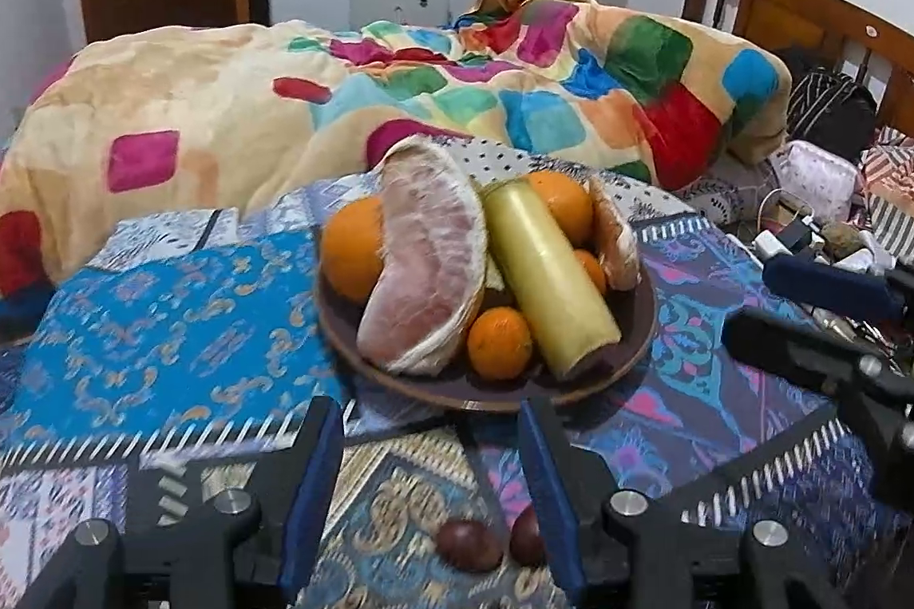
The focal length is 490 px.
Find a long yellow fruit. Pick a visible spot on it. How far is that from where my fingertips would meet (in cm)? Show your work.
Where the fingertips would meet: at (432, 412), depth ≈ 13.1 cm
Long yellow fruit: at (545, 278), depth ≈ 22.2 cm
Forward = object depth − fingertip depth = 22.2 − 13.1 = 9.1 cm
Right of the fingertips ≈ 5.2 cm
Down from the fingertips ≈ -3.8 cm
Total distance = √(forward² + right² + down²) = √(9.1² + 5.2² + (-3.8)²) = 11.1 cm
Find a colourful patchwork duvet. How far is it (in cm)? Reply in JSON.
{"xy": [431, 105], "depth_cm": 61.0}
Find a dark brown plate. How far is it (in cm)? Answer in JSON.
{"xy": [639, 330], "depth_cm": 24.2}
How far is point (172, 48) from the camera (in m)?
0.646
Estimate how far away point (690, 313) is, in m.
0.284
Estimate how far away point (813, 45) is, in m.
0.959
